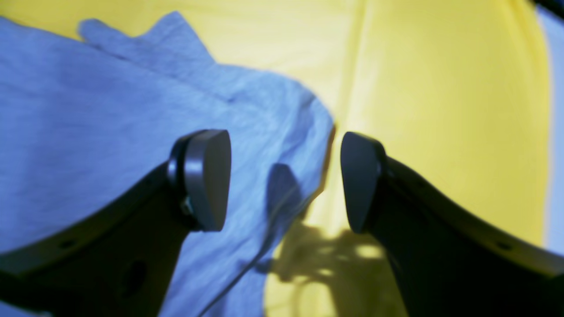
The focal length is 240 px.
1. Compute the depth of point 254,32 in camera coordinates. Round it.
11 inches
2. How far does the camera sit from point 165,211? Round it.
3 inches
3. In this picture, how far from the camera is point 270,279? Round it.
9 inches
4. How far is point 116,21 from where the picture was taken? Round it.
11 inches
